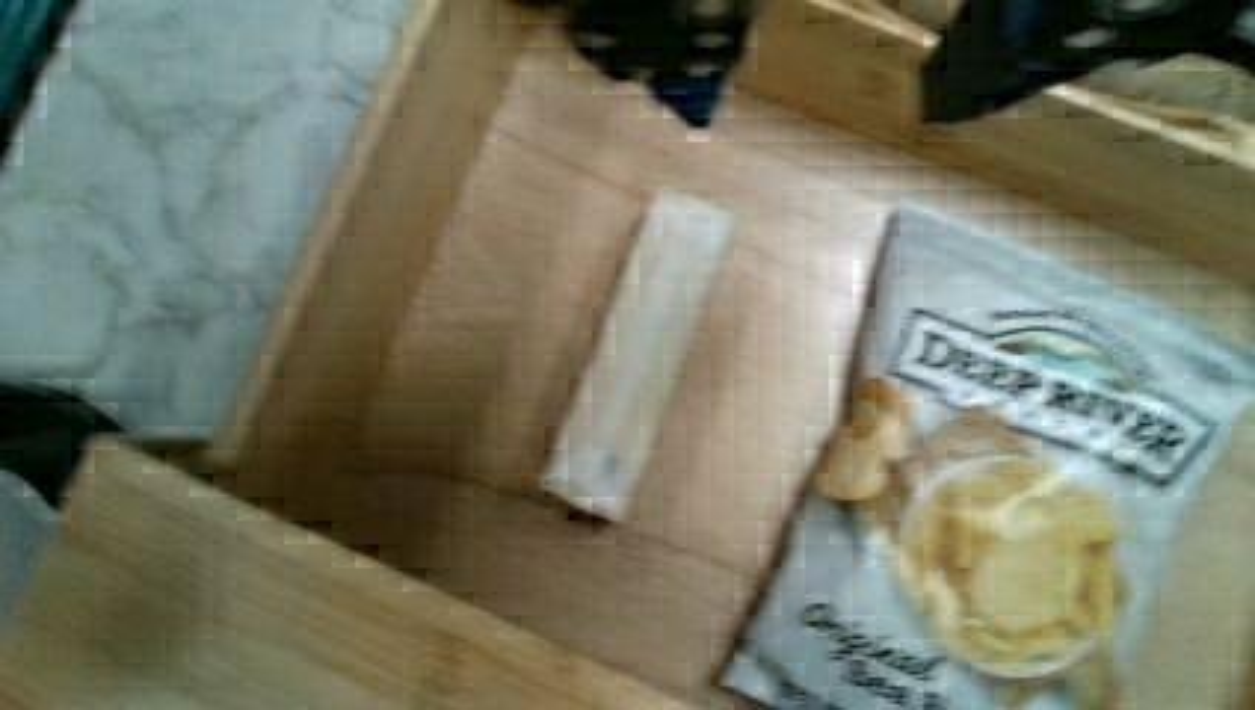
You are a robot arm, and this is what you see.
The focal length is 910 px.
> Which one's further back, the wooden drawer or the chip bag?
The wooden drawer, by depth.
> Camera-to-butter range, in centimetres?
It's roughly 31.9 cm from the lens.
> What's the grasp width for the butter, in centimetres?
Best guess: 3.0 cm.
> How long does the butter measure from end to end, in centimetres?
I'd say 11.7 cm.
